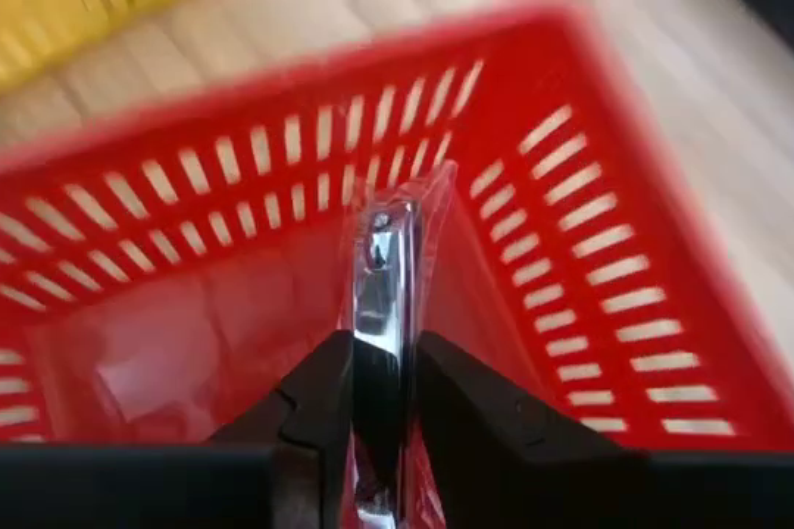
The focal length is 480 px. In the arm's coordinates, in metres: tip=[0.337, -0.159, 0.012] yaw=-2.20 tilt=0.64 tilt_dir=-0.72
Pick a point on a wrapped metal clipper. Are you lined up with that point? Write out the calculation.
Wrapped metal clipper: pixel (381, 300)
Where the gripper would land if lowered vertically: (393, 348)
Error right in the picture: about -0.004 m
Error up in the picture: about 0.009 m
Picture right, in the arm's axes = (cos(yaw), sin(yaw)) = (cos(-2.20), sin(-2.20)) = (-0.589, -0.808)
Picture up, in the arm's axes = (-sin(yaw), cos(yaw)) = (0.808, -0.589)
Move = error right * picture right + error up * picture up = -0.004 * (-0.589, -0.808) + 0.009 * (0.808, -0.589) = (0.010, -0.002) m
New position = tip + move = (0.337, -0.159) + (0.010, -0.002) = (0.347, -0.161) m
Distance to move = sqrt(0.010^2 + (-0.002)^2) = 0.010 m
Lined up (within 0.02 m)? 0.010 < 0.02, so yes
